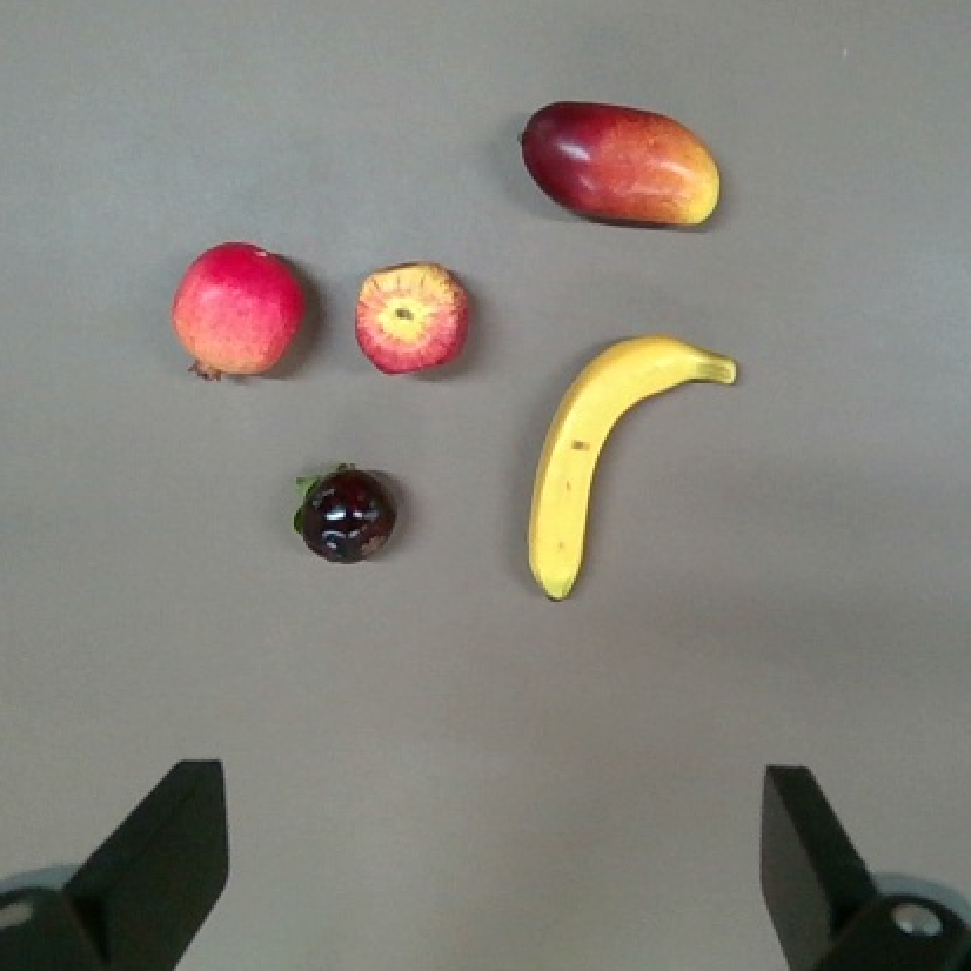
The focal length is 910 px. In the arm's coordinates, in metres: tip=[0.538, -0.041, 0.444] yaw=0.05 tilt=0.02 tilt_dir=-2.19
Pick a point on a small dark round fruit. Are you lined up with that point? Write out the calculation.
Small dark round fruit: at (346, 513)
Spot straight below the gripper: (543, 499)
Gap right in the picture ~ -0.123 m
Gap up in the picture ~ -0.006 m
Picture right, in the arm's axes = (cos(yaw), sin(yaw)) = (cos(0.05), sin(0.05)) = (0.999, 0.050)
Picture up, in the arm's axes = (-sin(yaw), cos(yaw)) = (-0.050, 0.999)
Move = gap right * picture right + gap up * picture up = -0.123 * (0.999, 0.050) + (-0.006) * (-0.050, 0.999) = (-0.123, -0.012) m
Target = tip + move = (0.538, -0.041) + (-0.123, -0.012) = (0.415, -0.053) m
Length of the move = sqrt((-0.123)**2 + (-0.012)**2) = 0.124 m
Lined up (within 0.02 m)? 0.124 >= 0.02, so no
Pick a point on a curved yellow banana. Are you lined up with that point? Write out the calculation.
Curved yellow banana: at (591, 450)
Spot straight below the gripper: (543, 499)
Gap right in the picture ~ 0.031 m
Gap up in the picture ~ 0.031 m
Picture right, in the arm's axes = (cos(yaw), sin(yaw)) = (cos(0.05), sin(0.05)) = (0.999, 0.050)
Picture up, in the arm's axes = (-sin(yaw), cos(yaw)) = (-0.050, 0.999)
Move = gap right * picture right + gap up * picture up = 0.031 * (0.999, 0.050) + 0.031 * (-0.050, 0.999) = (0.029, 0.033) m
Target = tip + move = (0.538, -0.041) + (0.029, 0.033) = (0.567, -0.008) m
Length of the move = sqrt(0.029**2 + 0.033**2) = 0.044 m
Lined up (within 0.02 m)? 0.044 >= 0.02, so no
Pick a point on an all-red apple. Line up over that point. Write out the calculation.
All-red apple: at (240, 309)
Spot straight below the gripper: (543, 499)
Gap right in the picture ~ -0.173 m
Gap up in the picture ~ 0.121 m
Picture right, in the arm's axes = (cos(yaw), sin(yaw)) = (cos(0.05), sin(0.05)) = (0.999, 0.050)
Picture up, in the arm's axes = (-sin(yaw), cos(yaw)) = (-0.050, 0.999)
Move = gap right * picture right + gap up * picture up = -0.173 * (0.999, 0.050) + 0.121 * (-0.050, 0.999) = (-0.179, 0.112) m
Target = tip + move = (0.538, -0.041) + (-0.179, 0.112) = (0.359, 0.071) m
Length of the move = sqrt((-0.179)**2 + 0.112**2) = 0.211 m
Lined up to begin with (within 0.02 m)? 0.211 >= 0.02, so no
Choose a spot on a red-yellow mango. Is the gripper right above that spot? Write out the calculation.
Red-yellow mango: at (619, 163)
Spot straight below the gripper: (543, 499)
Gap right in the picture ~ 0.050 m
Gap up in the picture ~ 0.199 m
Picture right, in the arm's axes = (cos(yaw), sin(yaw)) = (cos(0.05), sin(0.05)) = (0.999, 0.050)
Picture up, in the arm's axes = (-sin(yaw), cos(yaw)) = (-0.050, 0.999)
Move = gap right * picture right + gap up * picture up = 0.050 * (0.999, 0.050) + 0.199 * (-0.050, 0.999) = (0.040, 0.201) m
Target = tip + move = (0.538, -0.041) + (0.040, 0.201) = (0.578, 0.160) m
Length of the move = sqrt(0.040**2 + 0.201**2) = 0.205 m
Lined up (within 0.02 m)? 0.205 >= 0.02, so no
